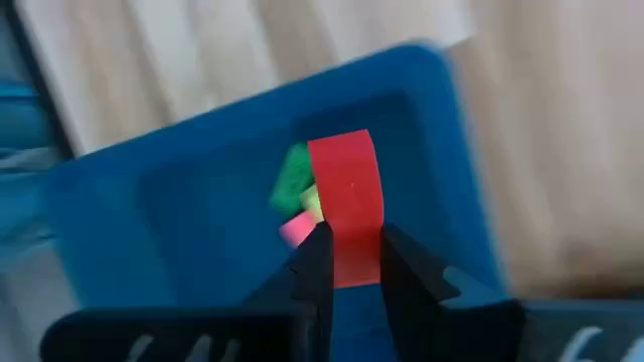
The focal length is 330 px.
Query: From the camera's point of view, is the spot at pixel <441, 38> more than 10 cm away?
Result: Yes.
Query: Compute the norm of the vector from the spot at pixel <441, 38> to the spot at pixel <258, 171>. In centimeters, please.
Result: 15.8 cm.
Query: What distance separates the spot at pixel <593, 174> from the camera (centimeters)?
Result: 21.5 cm.
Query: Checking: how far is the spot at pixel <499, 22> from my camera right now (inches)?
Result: 8.3 in.
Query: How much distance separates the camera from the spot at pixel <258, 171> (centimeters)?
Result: 24.5 cm.
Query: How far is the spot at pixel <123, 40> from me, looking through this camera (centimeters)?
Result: 24.8 cm.
